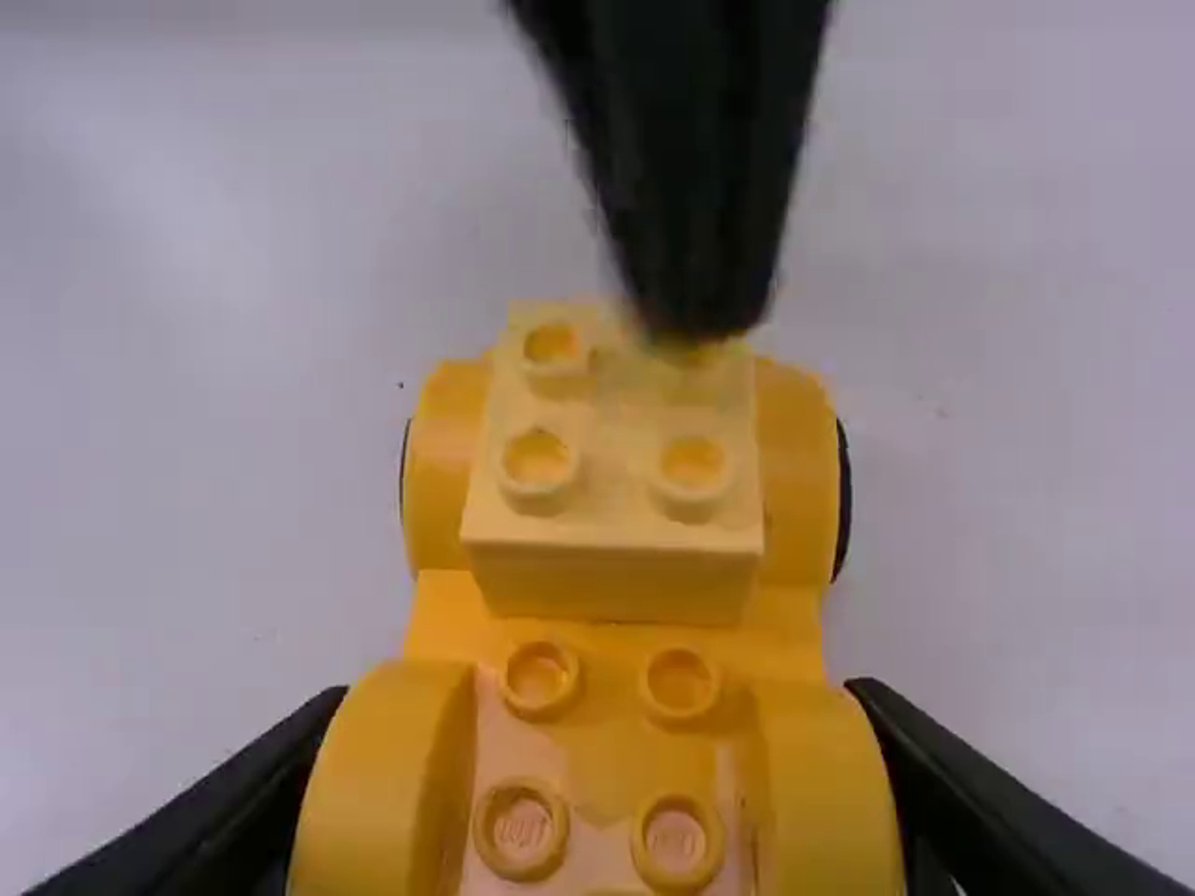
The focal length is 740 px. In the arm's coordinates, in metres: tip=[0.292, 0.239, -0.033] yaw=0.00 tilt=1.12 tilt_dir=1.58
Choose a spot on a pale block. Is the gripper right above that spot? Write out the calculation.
Pale block: at (615, 553)
Going straight down, the gripper lands at: (605, 725)
Gap right in the image ≈ 0.001 m
Gap up in the image ≈ 0.009 m
Image right, in the arm's axes = (cos(yaw), sin(yaw)) = (cos(0.00), sin(0.00)) = (1.000, 0.000)
Image up, in the arm's axes = (-sin(yaw), cos(yaw)) = (0.000, 1.000)
Move = gap right × image right + gap up × image up = 0.001 × (1.000, 0.000) + 0.009 × (0.000, 1.000) = (0.001, 0.009) m
Target = tip + move = (0.292, 0.239) + (0.001, 0.009) = (0.293, 0.248) m
Distance to move = √(0.001² + 0.009²) = 0.009 m
Lined up (within 0.02 m)? 0.009 < 0.02, so yes
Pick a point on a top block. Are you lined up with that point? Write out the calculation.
Top block: at (615, 514)
Going straight down, the gripper lands at: (605, 725)
Gap right in the image ≈ 0.001 m
Gap up in the image ≈ 0.013 m
Image right, in the arm's axes = (cos(yaw), sin(yaw)) = (cos(0.00), sin(0.00)) = (1.000, 0.000)
Image up, in the arm's axes = (-sin(yaw), cos(yaw)) = (0.000, 1.000)
Move = gap right × image right + gap up × image up = 0.001 × (1.000, 0.000) + 0.013 × (0.000, 1.000) = (0.001, 0.013) m
Target = tip + move = (0.292, 0.239) + (0.001, 0.013) = (0.293, 0.252) m
Distance to move = √(0.001² + 0.013²) = 0.013 m
Lined up (within 0.02 m)? 0.013 < 0.02, so yes
